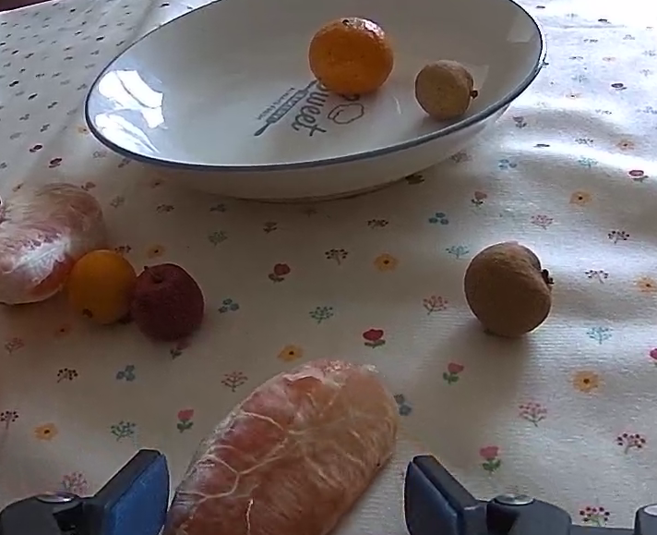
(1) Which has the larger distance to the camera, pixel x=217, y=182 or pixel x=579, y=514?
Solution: Pixel x=217, y=182.
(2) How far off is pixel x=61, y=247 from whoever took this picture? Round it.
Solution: About 0.23 meters.
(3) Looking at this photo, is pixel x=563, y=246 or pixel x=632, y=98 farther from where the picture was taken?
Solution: Pixel x=632, y=98.
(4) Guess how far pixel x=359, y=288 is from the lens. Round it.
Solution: About 0.23 meters.
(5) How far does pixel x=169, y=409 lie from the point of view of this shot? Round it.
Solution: About 0.20 meters.
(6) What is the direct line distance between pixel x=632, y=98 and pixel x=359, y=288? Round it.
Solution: About 0.18 meters.
